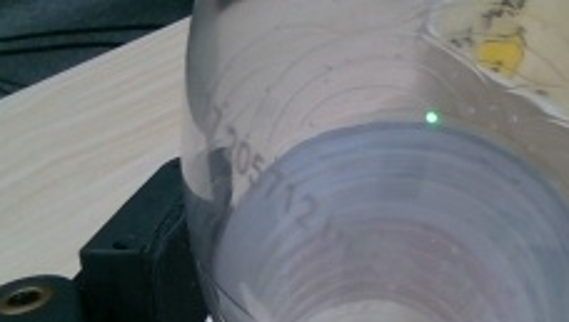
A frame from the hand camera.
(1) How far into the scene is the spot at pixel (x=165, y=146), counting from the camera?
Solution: 38.9 cm.
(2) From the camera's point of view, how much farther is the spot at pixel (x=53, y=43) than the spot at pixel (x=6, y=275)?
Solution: 116.5 cm.
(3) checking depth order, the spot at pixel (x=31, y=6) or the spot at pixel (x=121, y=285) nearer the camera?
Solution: The spot at pixel (x=121, y=285).
